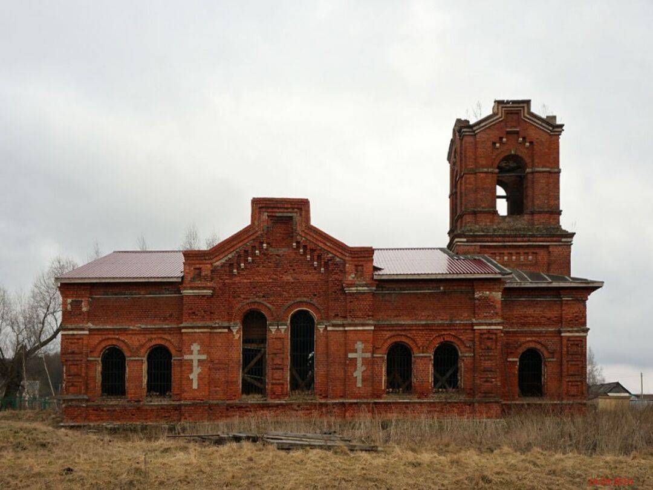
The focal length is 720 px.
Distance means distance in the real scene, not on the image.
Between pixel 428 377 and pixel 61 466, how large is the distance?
36.6 feet

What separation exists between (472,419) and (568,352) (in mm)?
4320

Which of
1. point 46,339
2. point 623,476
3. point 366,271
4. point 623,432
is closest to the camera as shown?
point 623,476

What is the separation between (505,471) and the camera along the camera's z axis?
14344mm

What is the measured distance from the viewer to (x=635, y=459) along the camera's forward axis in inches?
622

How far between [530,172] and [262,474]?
56.3 feet

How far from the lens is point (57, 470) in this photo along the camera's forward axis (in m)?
14.2

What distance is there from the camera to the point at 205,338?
21.7m

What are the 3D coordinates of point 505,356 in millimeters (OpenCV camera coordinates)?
(5836, 3622, 23328)

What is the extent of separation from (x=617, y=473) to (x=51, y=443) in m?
13.0

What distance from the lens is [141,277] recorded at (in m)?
22.0

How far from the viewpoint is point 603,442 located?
56.4ft

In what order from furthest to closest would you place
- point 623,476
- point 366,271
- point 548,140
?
point 548,140, point 366,271, point 623,476

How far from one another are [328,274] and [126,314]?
6.41 meters

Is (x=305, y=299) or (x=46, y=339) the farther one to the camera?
(x=46, y=339)

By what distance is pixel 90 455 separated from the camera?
622 inches

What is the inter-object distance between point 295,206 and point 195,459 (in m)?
9.24

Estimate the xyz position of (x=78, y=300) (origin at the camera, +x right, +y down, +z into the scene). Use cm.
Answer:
(-767, 172, 2219)

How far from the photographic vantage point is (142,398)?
21.9 meters

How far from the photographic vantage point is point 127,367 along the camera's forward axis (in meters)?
22.0

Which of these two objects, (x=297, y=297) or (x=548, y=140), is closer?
(x=297, y=297)

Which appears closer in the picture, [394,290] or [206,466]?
[206,466]

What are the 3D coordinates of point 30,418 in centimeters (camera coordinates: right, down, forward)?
(-991, 581, 2400)
